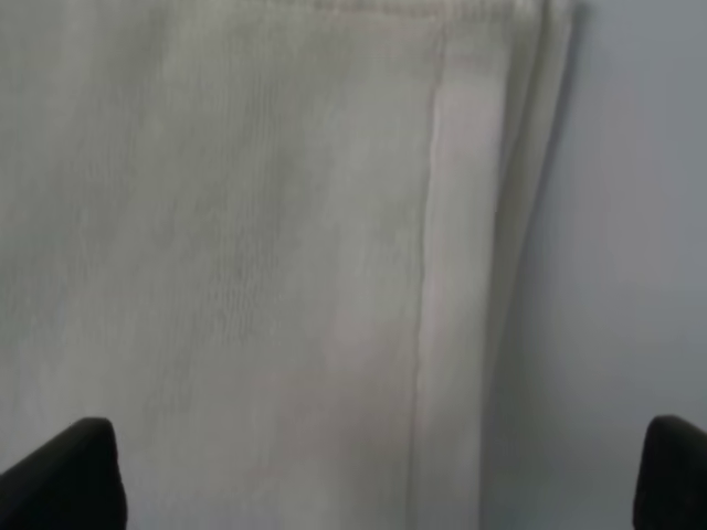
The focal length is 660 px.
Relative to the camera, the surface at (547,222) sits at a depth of 19.6 cm.
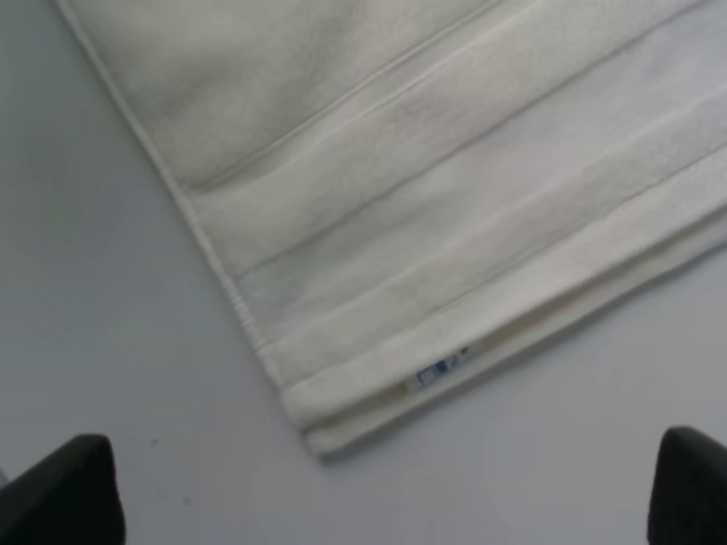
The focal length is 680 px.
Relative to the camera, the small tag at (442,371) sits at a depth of 26.6 cm.
